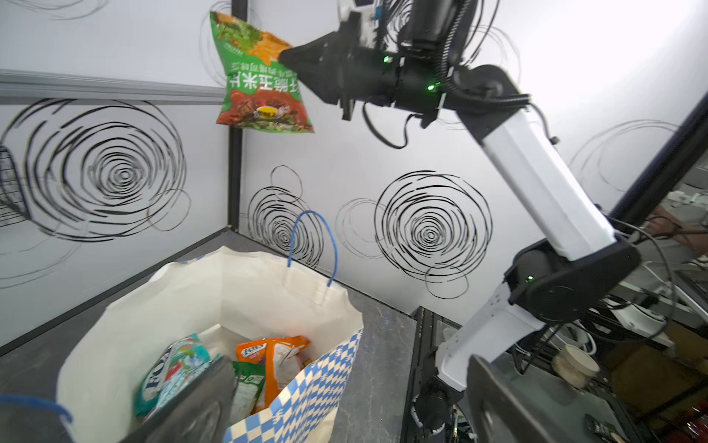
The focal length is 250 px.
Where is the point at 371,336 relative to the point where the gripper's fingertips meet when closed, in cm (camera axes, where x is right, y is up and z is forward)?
(5.4, -22.8, 56.6)

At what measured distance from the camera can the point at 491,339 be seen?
38.9 cm

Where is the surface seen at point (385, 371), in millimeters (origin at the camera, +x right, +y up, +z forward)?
(80, -326, 591)

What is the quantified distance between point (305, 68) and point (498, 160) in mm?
256

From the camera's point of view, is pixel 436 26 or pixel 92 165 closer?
pixel 436 26

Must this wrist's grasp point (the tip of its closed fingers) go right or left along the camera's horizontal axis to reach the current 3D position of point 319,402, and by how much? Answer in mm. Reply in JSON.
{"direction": "left", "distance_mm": 43}

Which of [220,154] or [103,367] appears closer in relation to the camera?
[103,367]

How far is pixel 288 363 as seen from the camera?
41.6 centimetres

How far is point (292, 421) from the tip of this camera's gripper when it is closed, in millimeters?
246

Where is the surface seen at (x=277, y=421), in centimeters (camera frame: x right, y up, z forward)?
(-7.2, -17.8, 24.0)

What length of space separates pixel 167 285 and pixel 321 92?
325 mm

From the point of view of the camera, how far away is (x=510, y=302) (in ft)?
1.158

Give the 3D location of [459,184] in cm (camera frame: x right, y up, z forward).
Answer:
(27.7, 9.7, 63.4)

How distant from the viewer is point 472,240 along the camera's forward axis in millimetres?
672

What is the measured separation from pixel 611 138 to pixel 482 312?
0.449m

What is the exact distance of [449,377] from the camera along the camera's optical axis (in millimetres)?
438

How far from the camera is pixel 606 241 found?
285 mm

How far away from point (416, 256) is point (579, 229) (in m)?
0.469

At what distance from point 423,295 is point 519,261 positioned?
0.438 metres

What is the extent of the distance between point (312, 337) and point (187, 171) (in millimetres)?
587

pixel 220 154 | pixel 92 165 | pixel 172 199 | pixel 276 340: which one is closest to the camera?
pixel 276 340

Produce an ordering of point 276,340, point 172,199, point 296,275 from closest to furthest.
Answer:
point 296,275 → point 276,340 → point 172,199

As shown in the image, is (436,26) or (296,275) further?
(296,275)

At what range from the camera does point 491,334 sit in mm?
385

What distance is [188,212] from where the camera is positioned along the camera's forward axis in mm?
753

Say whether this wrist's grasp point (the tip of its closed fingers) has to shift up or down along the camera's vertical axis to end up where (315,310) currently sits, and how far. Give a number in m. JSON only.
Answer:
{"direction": "down", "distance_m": 0.077}

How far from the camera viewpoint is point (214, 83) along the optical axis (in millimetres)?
681
